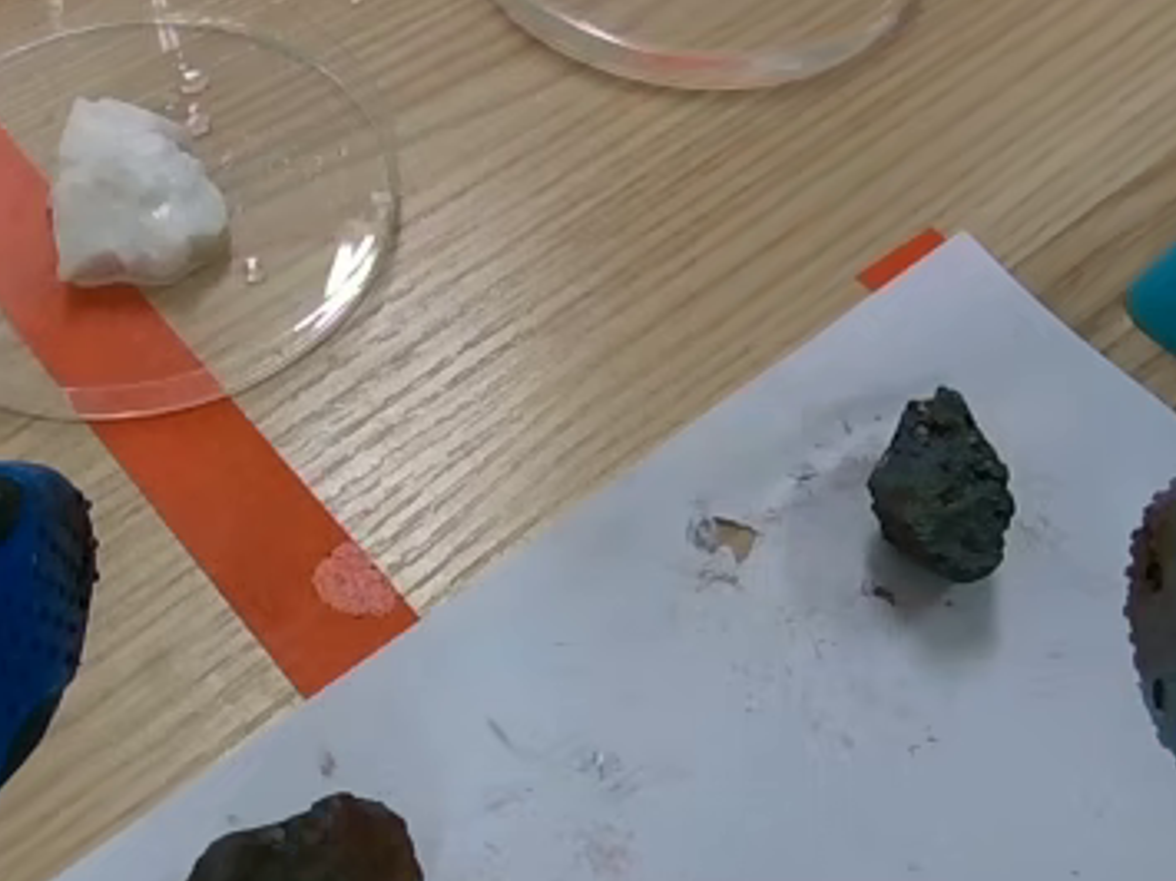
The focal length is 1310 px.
Hit the dark grey mineral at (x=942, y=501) sideways toward the farthest side edge of the frame. Which way is that, right or left?
Answer:
Left.
To put the dark grey mineral at the image centre by turning the camera, should the camera turn left or right?
Answer:
Right.
